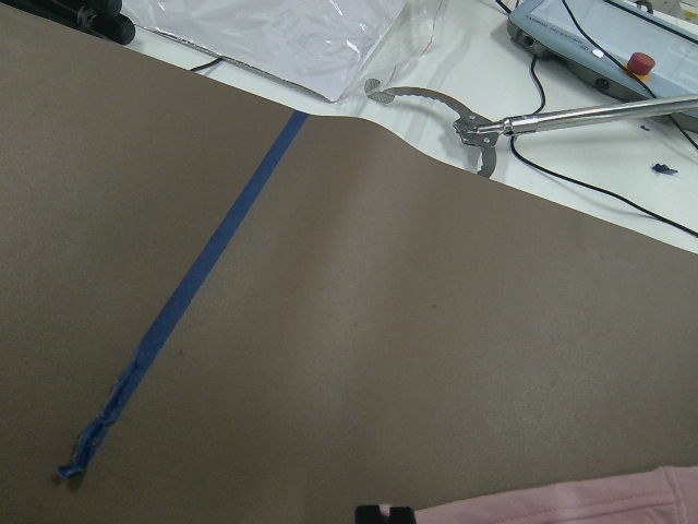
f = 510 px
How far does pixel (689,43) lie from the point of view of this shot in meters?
0.721 m.

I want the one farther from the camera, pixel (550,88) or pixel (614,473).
Pixel (550,88).

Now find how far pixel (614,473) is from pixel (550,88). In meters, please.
0.527 m.

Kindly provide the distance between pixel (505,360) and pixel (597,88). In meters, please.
0.530 m.

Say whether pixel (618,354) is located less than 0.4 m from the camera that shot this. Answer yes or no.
Yes.

